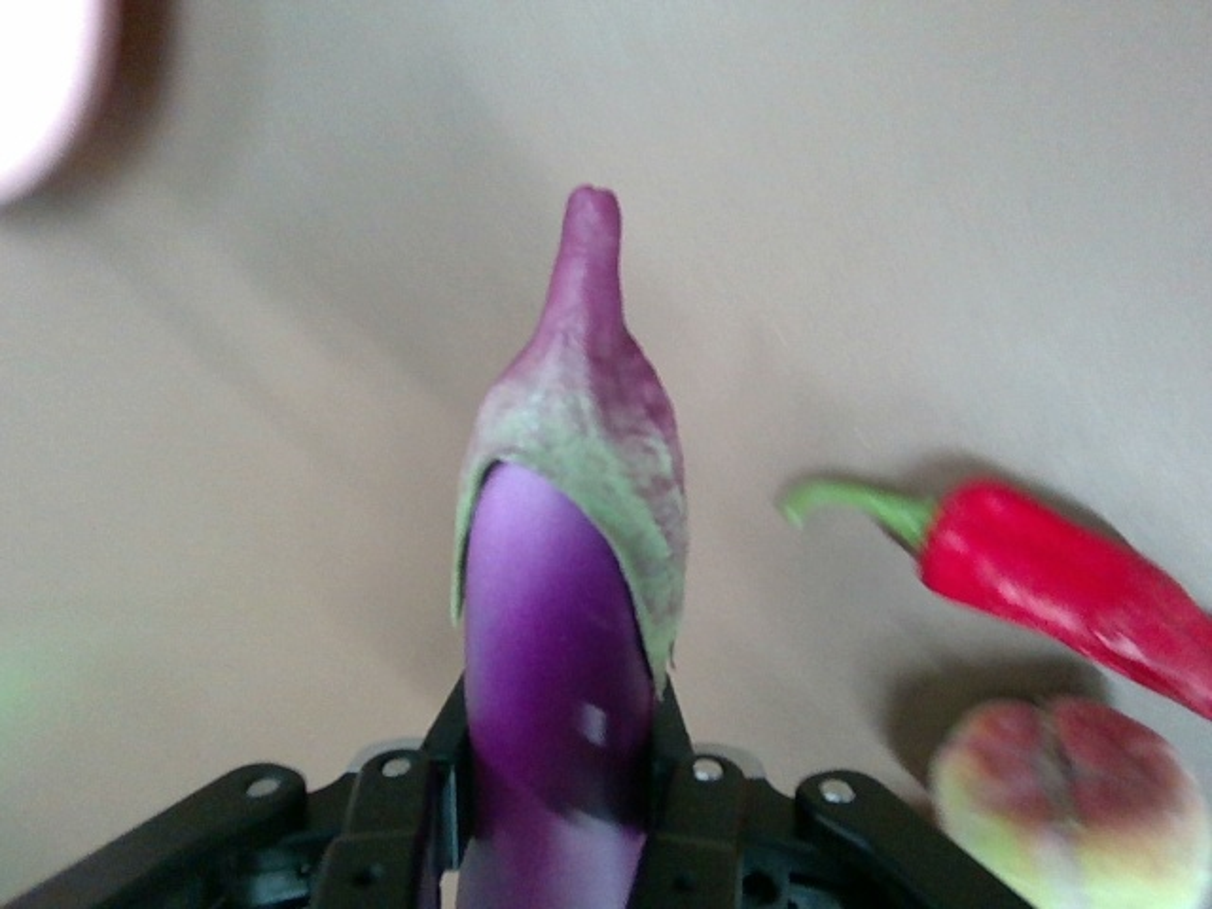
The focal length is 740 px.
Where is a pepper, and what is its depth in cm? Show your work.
Pixel: (995, 550)
Endpoints: (994, 615), (1044, 507)
Size in the image = √((1044 - 994)² + (615 - 507)²) = 119 px
True size ≈ 3.8 cm
Distance from the camera = focal length × true size / size in the image = 740 × 3.8 / 119 = 23.6 cm
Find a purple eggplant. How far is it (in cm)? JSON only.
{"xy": [570, 548], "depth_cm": 10.6}
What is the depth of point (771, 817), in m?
0.112
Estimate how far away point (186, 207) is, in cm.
28.3
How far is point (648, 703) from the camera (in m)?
0.120
